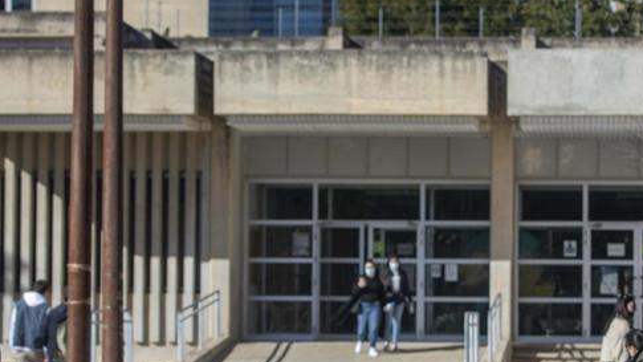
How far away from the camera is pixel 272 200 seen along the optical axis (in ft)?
107

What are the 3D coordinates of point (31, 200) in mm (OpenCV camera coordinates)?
(-4844, 336, 30470)

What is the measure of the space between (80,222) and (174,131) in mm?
15145

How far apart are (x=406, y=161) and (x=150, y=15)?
20.2 m

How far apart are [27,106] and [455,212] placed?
26.8ft

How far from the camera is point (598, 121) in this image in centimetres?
2885

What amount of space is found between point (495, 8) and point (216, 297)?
80.4 feet

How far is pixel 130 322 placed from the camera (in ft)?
94.9

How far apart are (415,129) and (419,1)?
78.0 feet

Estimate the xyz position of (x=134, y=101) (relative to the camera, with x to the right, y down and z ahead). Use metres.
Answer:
(-2.94, -1.25, 28.78)

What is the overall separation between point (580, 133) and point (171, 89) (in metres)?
6.84

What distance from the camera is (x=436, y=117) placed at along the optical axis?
29.0m

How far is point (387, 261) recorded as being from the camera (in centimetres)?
3232

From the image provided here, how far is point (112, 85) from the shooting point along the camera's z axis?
1633 cm

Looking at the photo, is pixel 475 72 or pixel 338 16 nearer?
pixel 475 72

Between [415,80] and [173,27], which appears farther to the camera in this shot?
[173,27]

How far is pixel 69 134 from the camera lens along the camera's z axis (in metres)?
30.3

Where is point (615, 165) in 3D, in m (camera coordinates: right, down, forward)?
(5.18, -0.28, 31.77)

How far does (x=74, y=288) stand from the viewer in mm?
15015

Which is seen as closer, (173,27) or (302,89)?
(302,89)

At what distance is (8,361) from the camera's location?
29.9 meters
